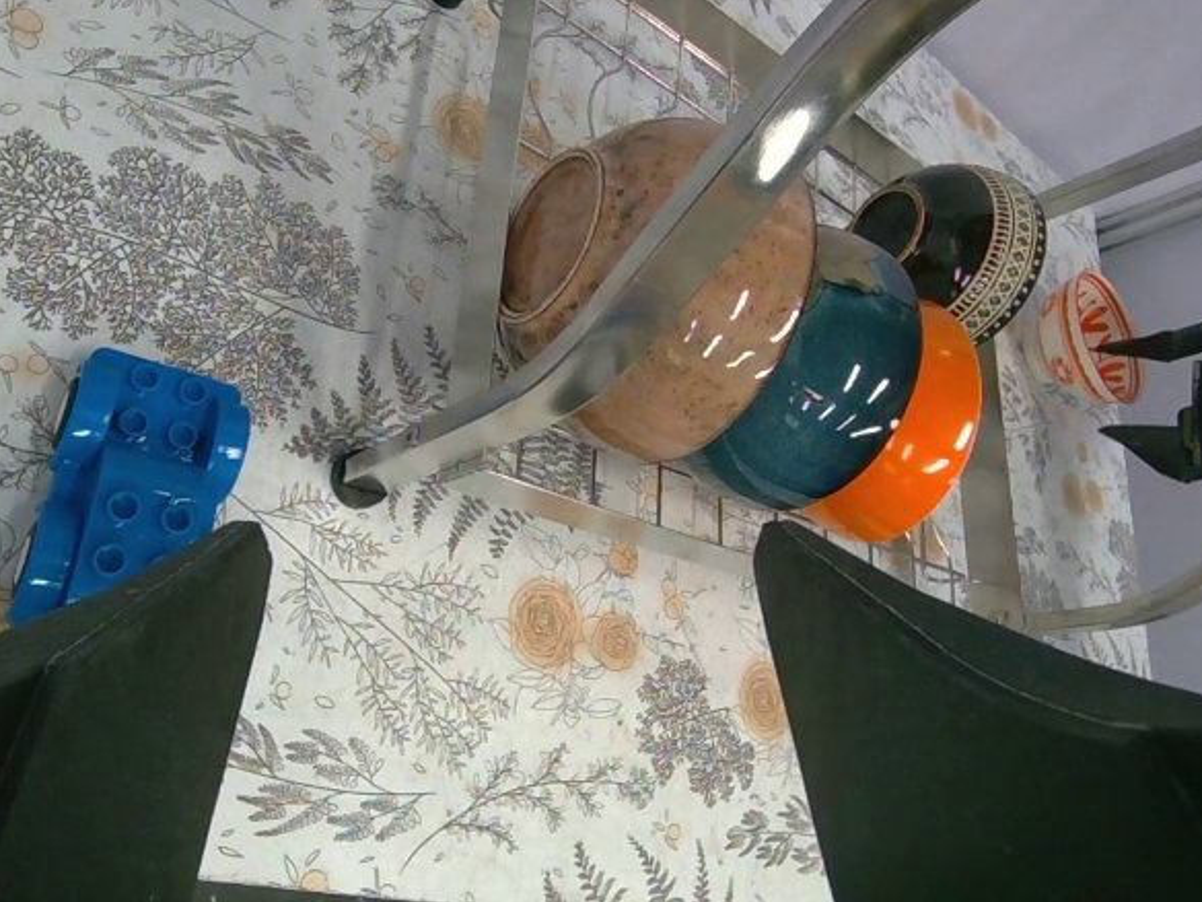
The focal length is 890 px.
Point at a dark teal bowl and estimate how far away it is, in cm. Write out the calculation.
Location: (795, 449)
Edge pixels: (758, 501), (897, 261)
Apparent span = √((897 - 758)² + (501 - 261)²) = 277 px
Physical span ≈ 10.7 cm
Depth = focal length · physical span / apparent span = 890 · 10.7 / 277 = 34.4 cm
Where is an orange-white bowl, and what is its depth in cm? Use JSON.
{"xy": [904, 482], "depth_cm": 36.4}
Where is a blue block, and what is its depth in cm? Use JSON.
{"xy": [157, 425], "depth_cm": 29.3}
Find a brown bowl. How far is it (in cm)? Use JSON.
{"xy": [686, 390], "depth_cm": 28.5}
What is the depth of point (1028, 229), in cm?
45.4
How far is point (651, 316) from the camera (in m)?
0.230
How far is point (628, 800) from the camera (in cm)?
39.3
